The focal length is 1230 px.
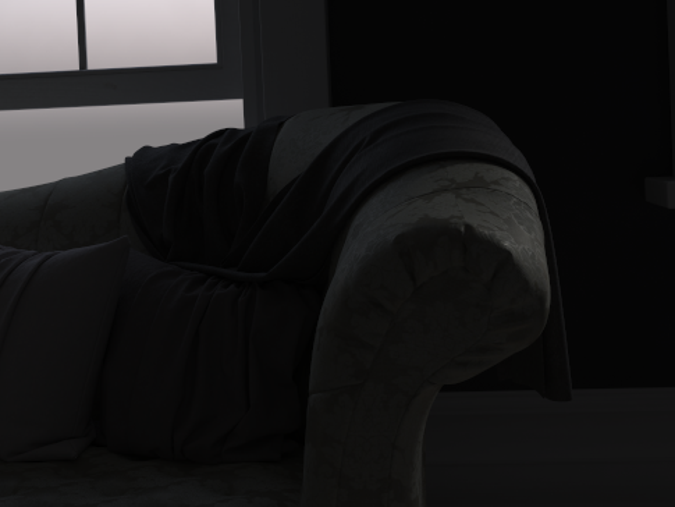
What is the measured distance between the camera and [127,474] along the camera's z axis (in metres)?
2.34

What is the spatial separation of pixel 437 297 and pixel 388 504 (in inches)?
12.5

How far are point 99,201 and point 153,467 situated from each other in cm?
76

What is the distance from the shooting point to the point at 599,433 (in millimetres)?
3515

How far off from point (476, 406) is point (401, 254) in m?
1.77

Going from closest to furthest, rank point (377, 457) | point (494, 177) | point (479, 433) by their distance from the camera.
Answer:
point (377, 457), point (494, 177), point (479, 433)

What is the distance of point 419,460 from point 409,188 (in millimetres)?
463

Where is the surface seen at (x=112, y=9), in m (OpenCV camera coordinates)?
(-0.64, -0.70, 3.46)

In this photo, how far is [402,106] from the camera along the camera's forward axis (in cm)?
248

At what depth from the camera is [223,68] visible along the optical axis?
3434mm

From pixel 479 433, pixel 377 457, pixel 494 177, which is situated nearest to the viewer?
pixel 377 457

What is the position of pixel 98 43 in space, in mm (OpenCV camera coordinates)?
(-685, -599, 3475)

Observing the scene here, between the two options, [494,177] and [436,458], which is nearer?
[494,177]

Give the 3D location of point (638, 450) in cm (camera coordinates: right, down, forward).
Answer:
(83, 54, 351)

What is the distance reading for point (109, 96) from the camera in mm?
3463

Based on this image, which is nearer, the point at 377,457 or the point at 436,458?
the point at 377,457

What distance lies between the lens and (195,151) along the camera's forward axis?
2.84 meters

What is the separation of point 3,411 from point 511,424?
1.58m

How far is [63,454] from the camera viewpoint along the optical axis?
2435 millimetres

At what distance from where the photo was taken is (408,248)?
72.1 inches

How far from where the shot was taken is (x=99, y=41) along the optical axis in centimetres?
347

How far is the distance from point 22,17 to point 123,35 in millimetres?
300
